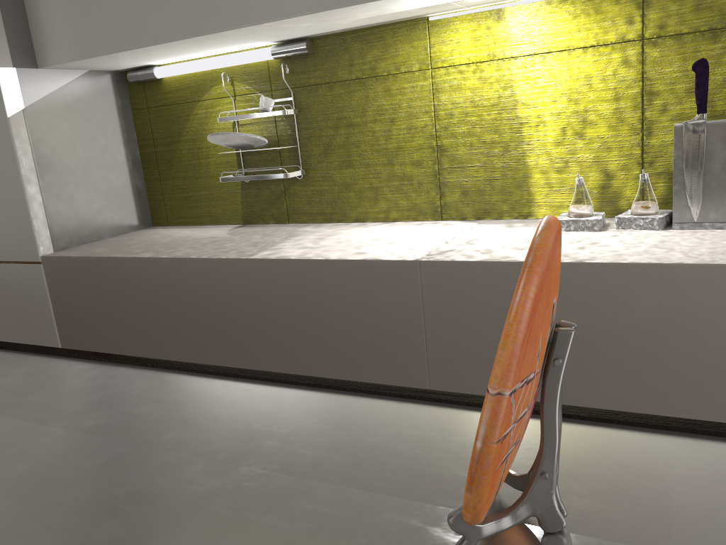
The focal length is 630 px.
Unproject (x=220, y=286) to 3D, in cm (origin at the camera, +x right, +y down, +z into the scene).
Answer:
(-37, 4, 161)

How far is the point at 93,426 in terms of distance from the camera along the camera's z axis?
0.60m

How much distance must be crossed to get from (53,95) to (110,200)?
0.37 metres

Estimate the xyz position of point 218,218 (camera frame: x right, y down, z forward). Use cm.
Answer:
(-50, -19, 215)

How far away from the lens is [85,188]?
2.04m

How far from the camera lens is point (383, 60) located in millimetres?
1740

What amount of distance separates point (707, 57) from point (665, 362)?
72cm

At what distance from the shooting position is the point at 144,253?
1.76 meters

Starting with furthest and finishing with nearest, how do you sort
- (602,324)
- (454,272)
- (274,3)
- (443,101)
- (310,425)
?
(443,101), (274,3), (454,272), (602,324), (310,425)

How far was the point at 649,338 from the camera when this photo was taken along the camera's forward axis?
1.16 meters

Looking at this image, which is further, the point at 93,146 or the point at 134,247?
the point at 93,146

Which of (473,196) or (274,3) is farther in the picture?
(473,196)

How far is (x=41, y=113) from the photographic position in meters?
1.90

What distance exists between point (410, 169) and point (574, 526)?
4.82 ft

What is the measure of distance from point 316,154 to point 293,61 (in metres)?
0.28

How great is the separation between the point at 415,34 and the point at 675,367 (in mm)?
1060

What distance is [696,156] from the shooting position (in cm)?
132

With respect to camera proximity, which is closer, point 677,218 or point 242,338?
point 677,218

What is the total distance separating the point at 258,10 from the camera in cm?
150

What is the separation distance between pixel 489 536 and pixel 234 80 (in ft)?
6.04

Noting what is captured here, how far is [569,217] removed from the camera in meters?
1.49

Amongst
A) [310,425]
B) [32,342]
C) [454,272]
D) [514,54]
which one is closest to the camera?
[310,425]

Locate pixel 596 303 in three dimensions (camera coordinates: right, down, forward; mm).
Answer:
(442, 58, 1189)
